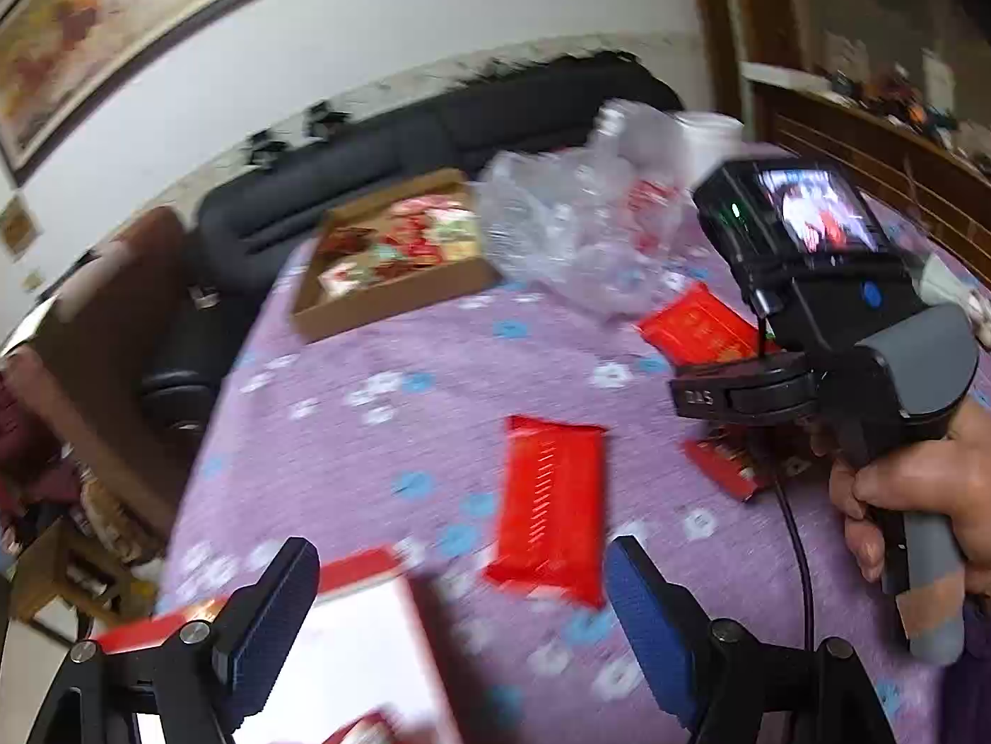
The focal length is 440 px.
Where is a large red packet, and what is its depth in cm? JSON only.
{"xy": [550, 533], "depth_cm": 20.5}
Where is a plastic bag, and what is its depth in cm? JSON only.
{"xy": [589, 220], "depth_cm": 34.4}
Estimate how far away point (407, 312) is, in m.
0.40
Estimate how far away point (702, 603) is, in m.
0.17
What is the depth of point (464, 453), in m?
0.27
